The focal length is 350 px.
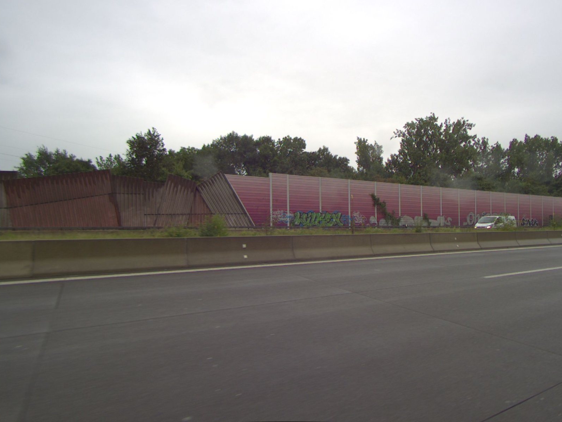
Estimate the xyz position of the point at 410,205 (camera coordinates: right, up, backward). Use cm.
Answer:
(1690, 64, -4457)

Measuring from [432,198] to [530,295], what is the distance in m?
43.4

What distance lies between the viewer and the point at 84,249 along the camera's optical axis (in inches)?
343

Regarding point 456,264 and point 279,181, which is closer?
point 456,264

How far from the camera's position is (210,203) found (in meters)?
32.2

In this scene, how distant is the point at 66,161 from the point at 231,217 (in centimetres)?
4002

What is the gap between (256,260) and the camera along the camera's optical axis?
10748 mm

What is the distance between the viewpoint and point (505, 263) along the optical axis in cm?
1079

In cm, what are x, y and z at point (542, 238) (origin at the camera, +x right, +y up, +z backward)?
(1533, -157, -1984)

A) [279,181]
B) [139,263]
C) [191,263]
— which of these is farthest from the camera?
[279,181]

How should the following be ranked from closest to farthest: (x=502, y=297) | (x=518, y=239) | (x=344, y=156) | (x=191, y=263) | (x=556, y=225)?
(x=502, y=297) < (x=191, y=263) < (x=518, y=239) < (x=556, y=225) < (x=344, y=156)

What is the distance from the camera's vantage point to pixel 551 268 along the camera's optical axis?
32.1ft

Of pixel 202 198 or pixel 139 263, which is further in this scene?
pixel 202 198

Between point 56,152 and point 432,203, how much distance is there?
68925 mm

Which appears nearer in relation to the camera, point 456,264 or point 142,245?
point 142,245

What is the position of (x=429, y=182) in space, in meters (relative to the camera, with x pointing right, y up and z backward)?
(22.67, 4.15, -52.28)

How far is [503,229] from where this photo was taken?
18.0 m

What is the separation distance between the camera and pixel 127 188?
29071mm

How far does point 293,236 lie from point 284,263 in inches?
66.1

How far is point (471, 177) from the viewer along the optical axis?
63.2 metres

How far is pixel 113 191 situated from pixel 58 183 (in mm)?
3759

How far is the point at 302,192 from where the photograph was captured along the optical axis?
3702 cm

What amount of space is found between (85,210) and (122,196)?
2.86 meters
